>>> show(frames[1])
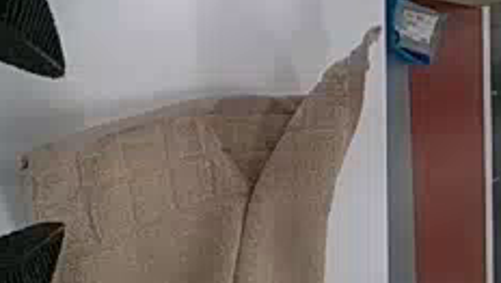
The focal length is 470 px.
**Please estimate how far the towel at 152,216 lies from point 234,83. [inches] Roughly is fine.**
4

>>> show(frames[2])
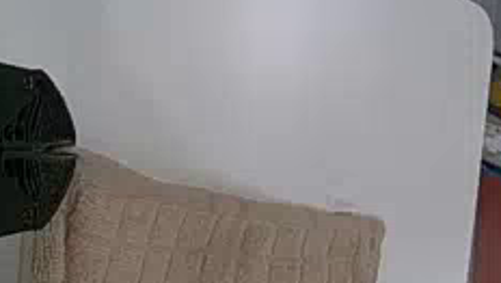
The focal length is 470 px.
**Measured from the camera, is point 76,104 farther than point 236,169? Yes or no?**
No.

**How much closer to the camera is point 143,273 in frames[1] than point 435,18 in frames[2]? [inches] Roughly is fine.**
8

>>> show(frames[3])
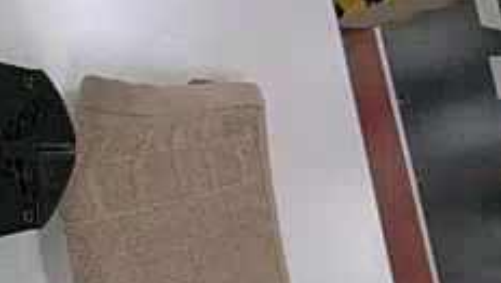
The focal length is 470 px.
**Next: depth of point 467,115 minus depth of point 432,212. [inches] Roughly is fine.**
53

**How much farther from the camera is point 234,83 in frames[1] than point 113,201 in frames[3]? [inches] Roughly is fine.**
4

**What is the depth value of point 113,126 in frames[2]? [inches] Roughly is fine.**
11

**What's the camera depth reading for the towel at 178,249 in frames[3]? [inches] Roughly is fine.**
10

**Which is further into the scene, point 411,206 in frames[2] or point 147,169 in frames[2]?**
point 411,206 in frames[2]

